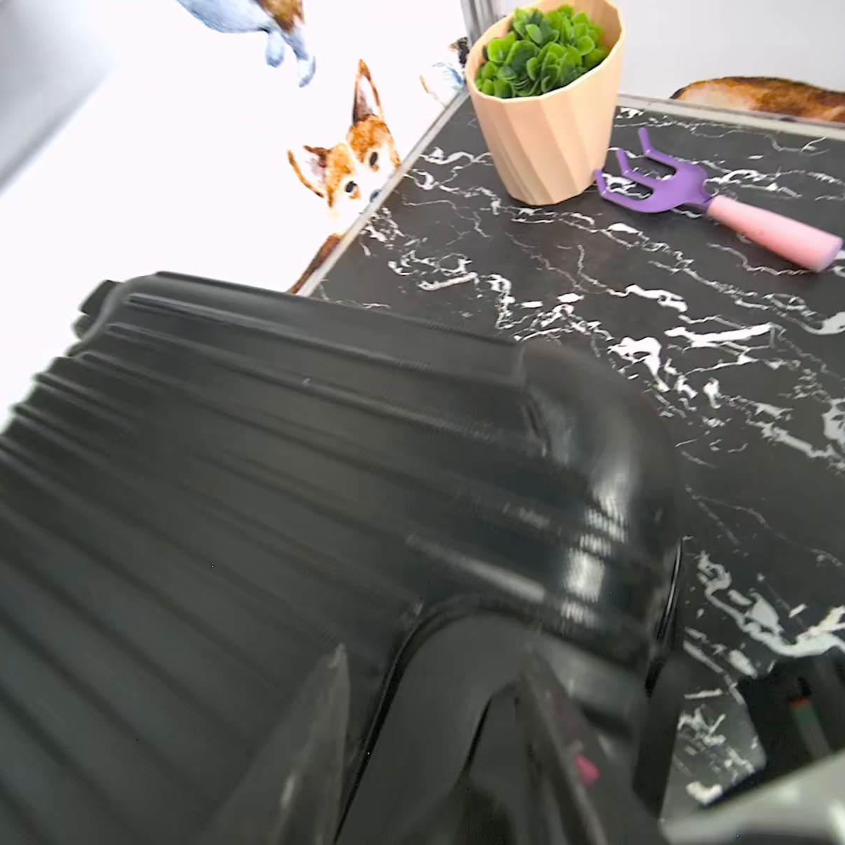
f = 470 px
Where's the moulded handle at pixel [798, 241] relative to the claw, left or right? right
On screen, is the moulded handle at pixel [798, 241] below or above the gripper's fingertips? In the shot, the moulded handle at pixel [798, 241] is above the gripper's fingertips.
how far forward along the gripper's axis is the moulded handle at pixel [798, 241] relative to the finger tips 0.335 m from the fingertips.
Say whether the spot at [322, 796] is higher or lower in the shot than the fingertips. In the shot, the spot at [322, 796] appears lower than the fingertips.
